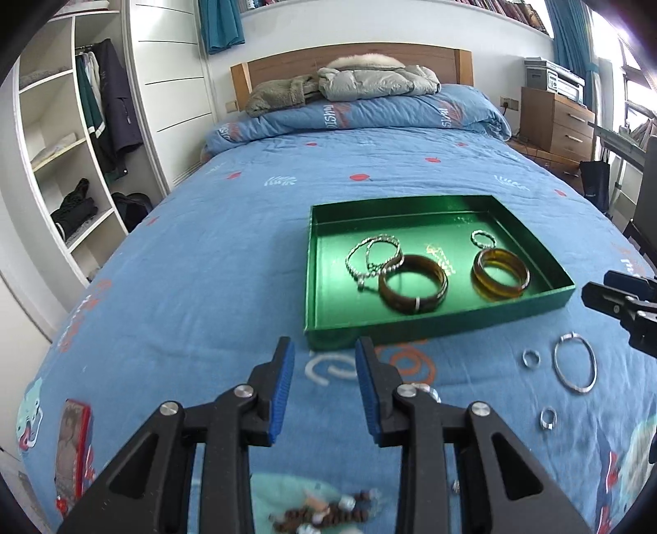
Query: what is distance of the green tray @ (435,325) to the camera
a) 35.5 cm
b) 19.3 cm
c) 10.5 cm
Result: b
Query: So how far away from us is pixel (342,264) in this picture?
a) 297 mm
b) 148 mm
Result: a
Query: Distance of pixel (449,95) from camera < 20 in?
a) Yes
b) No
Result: b
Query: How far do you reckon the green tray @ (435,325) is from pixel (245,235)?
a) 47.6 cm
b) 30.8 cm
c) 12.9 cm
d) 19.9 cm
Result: b
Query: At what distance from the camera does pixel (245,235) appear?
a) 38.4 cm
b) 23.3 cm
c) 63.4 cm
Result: a
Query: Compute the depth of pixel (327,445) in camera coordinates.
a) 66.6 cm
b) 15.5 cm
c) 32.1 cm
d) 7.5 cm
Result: b
